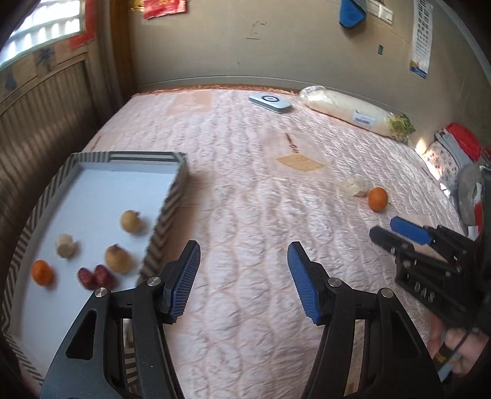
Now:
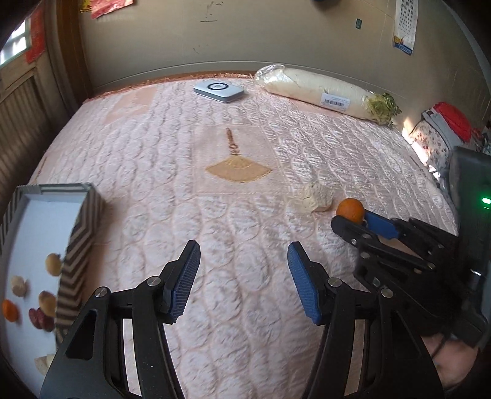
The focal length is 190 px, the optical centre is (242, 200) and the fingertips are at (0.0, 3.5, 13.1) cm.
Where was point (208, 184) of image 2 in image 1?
[280, 170]
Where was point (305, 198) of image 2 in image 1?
[349, 185]
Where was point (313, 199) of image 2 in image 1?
[356, 185]
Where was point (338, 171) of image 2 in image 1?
[369, 171]
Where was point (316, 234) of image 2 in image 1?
[358, 210]
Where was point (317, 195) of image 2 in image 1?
[358, 183]
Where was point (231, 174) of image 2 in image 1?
[295, 165]
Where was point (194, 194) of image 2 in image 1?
[270, 175]
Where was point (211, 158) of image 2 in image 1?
[278, 152]
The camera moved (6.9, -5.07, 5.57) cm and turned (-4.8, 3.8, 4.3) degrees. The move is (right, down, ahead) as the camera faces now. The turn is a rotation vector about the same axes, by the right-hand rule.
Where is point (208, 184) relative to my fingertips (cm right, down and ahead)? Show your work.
In image 1: (280, 170)
Lens distortion: small
With the camera's turn undone = (280, 170) rotated by (4.8, -3.8, -4.3) degrees = (265, 152)
Shift in x = 265 - 208 = 57 px
Pixels from centre = 265 - 242 = 23 px
Depth = (focal length × move right - pixels from centre × move ahead) / shift = (190 × 6.9 - 23 × 5.57) / 57 = (1311 - 128.11) / 57 = 1182.89 / 57 = 20.8 cm
Right of the camera = (x - centre x) × depth / focal length = (208 - 242) × 20.8 / 190 = -3.7 cm
Down from the camera = (y - centre y) × depth / focal length = (184 - 200) × 20.8 / 190 = -1.8 cm
Offset = (right, down, depth) - fingertips = (-3.7, -1.8, 20.8) - (0.0, 3.5, 13.1) = (-3.7, -5.3, 7.7) cm
Between the fingers? no
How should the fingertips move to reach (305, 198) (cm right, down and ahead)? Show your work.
In image 1: (349, 185)
Lens distortion: too large to triangulate
Depth ≈ 19.2 cm
Right of the camera ≈ 6.6 cm
Down from the camera ≈ -0.2 cm
Offset = (right, down, depth) - fingertips = (6.6, -0.2, 19.2) - (0.0, 3.5, 13.1) = (6.6, -3.7, 6.1) cm
Between the fingers? no
